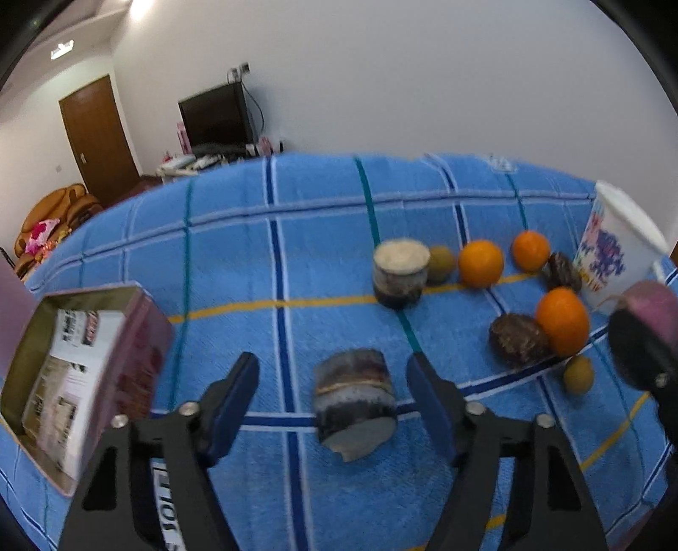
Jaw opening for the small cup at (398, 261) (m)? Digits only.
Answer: 0.034
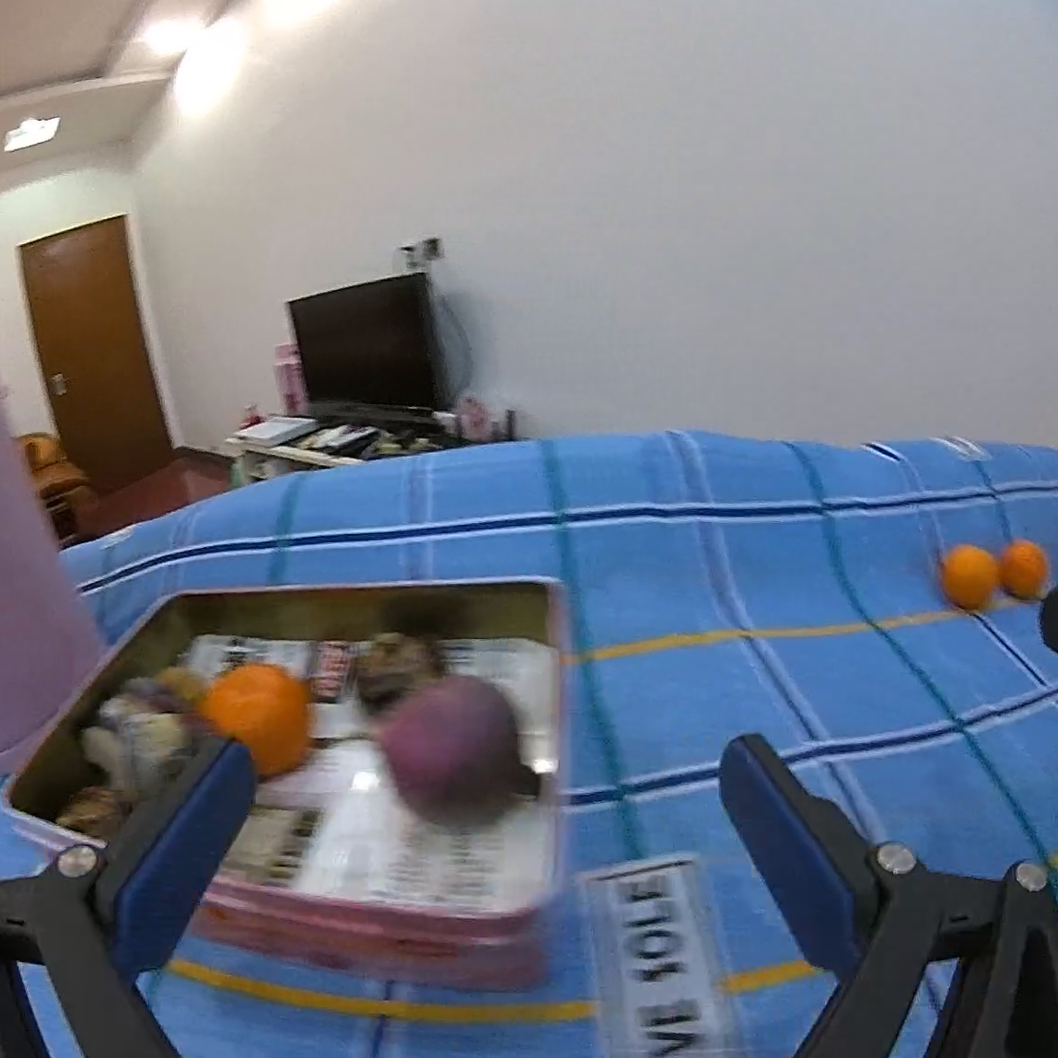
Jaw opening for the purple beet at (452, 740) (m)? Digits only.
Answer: 0.041
